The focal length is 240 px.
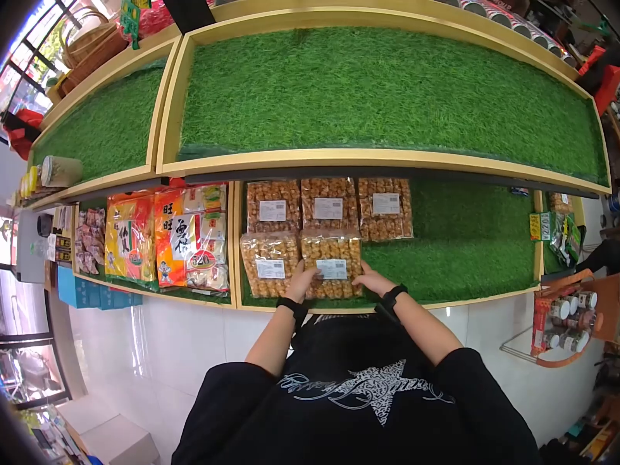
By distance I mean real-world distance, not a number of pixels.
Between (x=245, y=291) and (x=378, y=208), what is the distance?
1.639 ft

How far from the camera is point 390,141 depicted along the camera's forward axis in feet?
1.158

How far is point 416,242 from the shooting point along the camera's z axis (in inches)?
28.35

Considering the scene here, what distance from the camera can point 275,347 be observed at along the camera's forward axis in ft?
1.301

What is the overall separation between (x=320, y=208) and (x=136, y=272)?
0.788 meters

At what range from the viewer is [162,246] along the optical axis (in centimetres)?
74.0

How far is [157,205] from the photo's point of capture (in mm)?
751

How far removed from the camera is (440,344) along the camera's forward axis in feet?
1.074

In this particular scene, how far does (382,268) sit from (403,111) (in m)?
0.505

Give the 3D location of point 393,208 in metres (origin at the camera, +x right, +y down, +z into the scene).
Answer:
(0.245, -0.071, 0.668)

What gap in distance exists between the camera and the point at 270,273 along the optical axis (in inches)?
26.68

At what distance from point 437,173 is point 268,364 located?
2.383ft

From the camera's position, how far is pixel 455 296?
26.26 inches

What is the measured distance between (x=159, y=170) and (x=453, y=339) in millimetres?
592

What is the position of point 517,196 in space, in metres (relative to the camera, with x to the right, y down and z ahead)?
(0.801, -0.136, 0.649)

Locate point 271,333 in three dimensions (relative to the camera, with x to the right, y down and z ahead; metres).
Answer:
(-0.074, 0.188, 0.412)

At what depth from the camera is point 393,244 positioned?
2.401 ft
